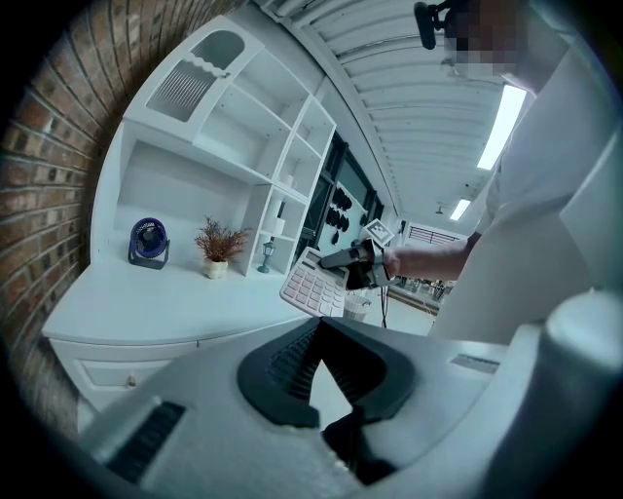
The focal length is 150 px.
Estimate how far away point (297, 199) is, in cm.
85.4
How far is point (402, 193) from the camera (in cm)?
336.9
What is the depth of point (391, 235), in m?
0.34
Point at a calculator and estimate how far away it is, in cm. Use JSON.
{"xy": [312, 285], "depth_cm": 27.4}
